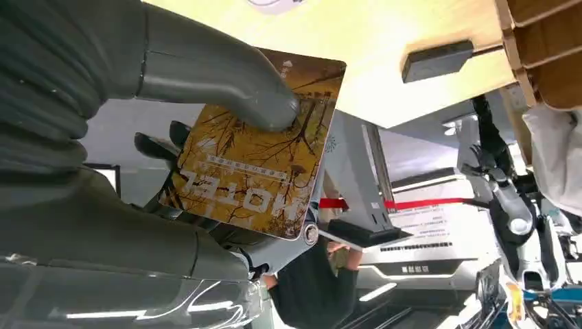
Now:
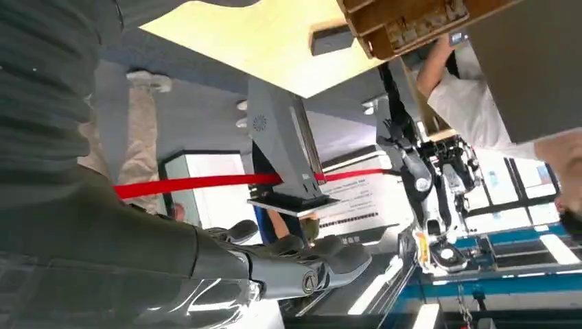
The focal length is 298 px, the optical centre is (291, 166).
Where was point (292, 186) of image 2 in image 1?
[359, 215]
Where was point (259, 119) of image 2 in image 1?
[329, 140]
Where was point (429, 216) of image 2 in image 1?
[527, 266]
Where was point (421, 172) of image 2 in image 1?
[518, 211]
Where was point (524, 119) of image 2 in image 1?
out of view
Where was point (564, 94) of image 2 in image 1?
out of view
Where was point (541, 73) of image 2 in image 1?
out of view
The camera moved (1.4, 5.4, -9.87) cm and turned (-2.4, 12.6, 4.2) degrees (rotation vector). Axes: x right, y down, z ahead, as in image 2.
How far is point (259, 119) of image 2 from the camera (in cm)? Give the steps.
Match in image 1: (329, 140)
Lens distortion: small
Corrected for the turn = (329, 140) rotated by (2.4, -12.6, -4.2) degrees = (261, 127)
Parallax in y = 127 − 119 = 8 px, too small to triangulate
Estimated depth ≈ 162.8 cm
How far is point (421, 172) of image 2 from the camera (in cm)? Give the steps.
Match in image 1: (518, 211)
Lens distortion: small
Corrected for the turn = (518, 211) rotated by (2.4, -12.6, -4.2) degrees = (429, 181)
Parallax in y = 181 − 172 = 9 px, too small to triangulate
Estimated depth ≈ 187.1 cm
